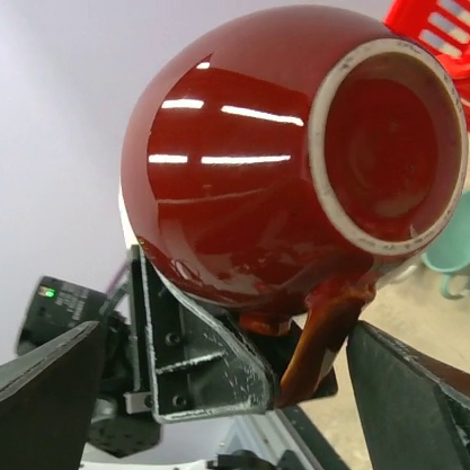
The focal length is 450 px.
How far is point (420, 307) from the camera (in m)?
0.540
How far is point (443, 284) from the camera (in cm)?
46.1
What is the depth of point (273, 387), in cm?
15.1
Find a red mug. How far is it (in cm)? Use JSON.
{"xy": [294, 157], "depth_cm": 10.4}
